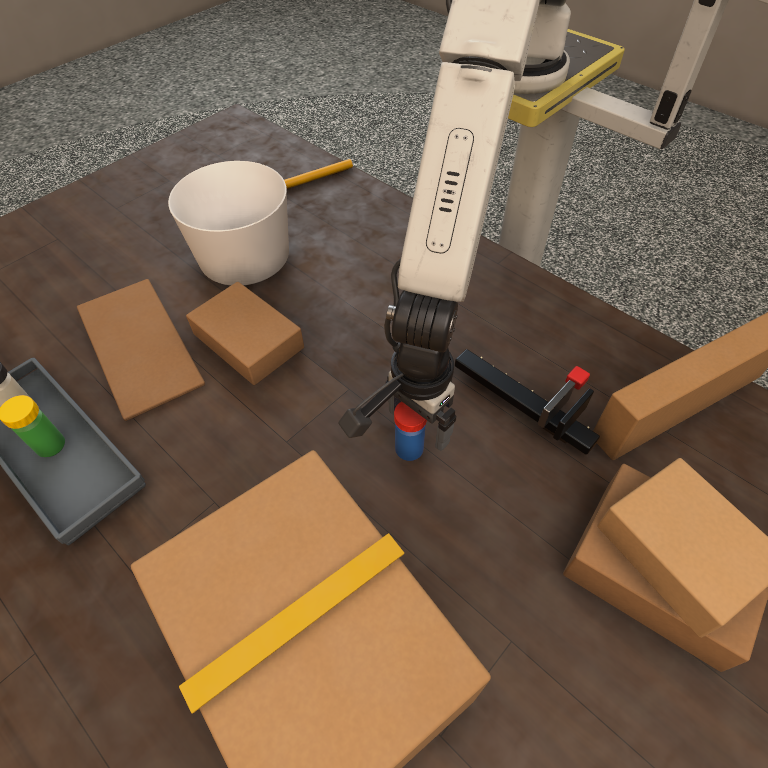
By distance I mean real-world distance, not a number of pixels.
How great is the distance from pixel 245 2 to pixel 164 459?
3.854m

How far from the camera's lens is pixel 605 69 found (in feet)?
3.003

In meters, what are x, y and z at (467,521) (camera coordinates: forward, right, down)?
(0.700, 0.103, 0.169)

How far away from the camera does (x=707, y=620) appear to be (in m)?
0.536

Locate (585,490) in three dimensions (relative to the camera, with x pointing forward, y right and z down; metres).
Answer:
(0.722, 0.256, 0.135)

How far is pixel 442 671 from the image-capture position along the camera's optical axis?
0.483m

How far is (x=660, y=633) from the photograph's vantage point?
614 millimetres

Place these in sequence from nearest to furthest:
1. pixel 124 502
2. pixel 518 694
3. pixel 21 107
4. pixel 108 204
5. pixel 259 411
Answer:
1. pixel 518 694
2. pixel 124 502
3. pixel 259 411
4. pixel 108 204
5. pixel 21 107

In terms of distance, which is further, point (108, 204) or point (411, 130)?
point (411, 130)

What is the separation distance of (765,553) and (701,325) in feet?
5.178

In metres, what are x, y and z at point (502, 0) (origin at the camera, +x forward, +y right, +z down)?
(0.496, 0.103, -0.334)

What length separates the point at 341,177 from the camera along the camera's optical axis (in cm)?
113.5

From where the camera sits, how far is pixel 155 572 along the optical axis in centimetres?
53.7

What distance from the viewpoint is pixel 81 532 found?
2.255 feet

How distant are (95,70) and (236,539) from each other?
3449mm

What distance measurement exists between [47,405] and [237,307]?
296 millimetres

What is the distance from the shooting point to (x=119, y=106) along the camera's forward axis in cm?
285.8

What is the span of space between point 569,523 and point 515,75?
1.632 ft

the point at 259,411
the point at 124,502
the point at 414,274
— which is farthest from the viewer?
the point at 259,411

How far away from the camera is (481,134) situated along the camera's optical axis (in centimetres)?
50.8

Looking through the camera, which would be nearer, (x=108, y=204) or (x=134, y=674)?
(x=134, y=674)

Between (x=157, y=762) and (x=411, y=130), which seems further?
(x=411, y=130)

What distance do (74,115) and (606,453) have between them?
3.094m
